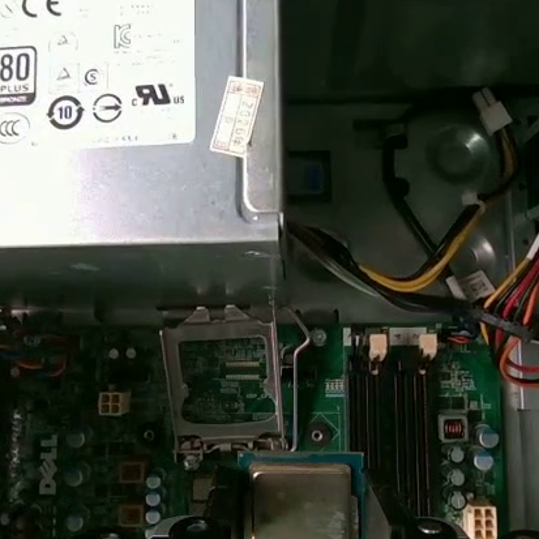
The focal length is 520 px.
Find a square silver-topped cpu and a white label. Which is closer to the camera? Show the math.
Square silver-topped cpu: pixel (303, 508), depth: about 15.0 cm
White label: pixel (243, 95), depth: about 9.6 cm
Compare the depths: 9.6 < 15.0
Closer: white label
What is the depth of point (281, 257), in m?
0.112
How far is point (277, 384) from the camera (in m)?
0.219
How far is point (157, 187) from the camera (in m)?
0.095
